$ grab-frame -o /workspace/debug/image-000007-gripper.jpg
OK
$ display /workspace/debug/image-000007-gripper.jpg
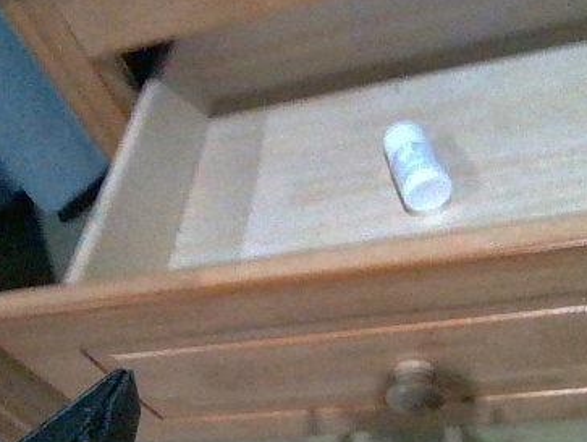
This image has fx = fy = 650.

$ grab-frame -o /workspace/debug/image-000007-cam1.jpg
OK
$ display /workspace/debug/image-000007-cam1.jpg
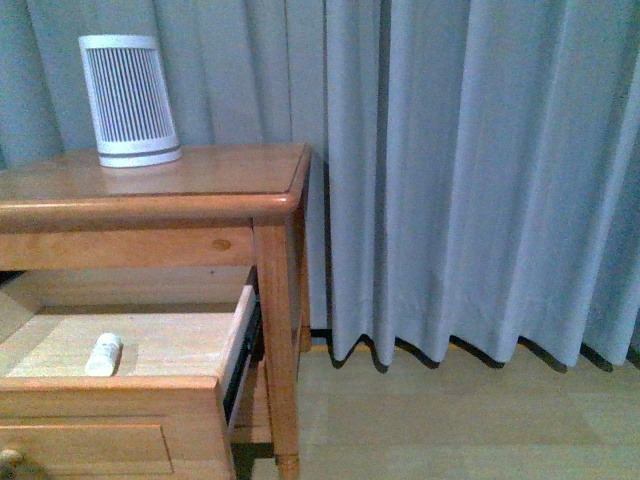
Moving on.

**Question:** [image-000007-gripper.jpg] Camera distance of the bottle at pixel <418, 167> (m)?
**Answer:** It's roughly 0.379 m from the lens.

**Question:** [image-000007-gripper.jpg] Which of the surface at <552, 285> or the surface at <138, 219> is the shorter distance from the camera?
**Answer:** Closer: the surface at <552, 285>

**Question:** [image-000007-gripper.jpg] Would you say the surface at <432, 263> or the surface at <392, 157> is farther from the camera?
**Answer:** Looks like the surface at <392, 157>.

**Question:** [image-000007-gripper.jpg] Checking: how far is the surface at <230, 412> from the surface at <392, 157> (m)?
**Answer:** About 0.186 m, straight-line.

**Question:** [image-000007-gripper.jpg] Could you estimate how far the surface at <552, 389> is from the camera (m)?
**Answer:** Depth: 0.292 m.

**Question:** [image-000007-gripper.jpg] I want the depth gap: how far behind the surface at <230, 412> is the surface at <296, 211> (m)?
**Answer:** It's 0.087 m deeper.

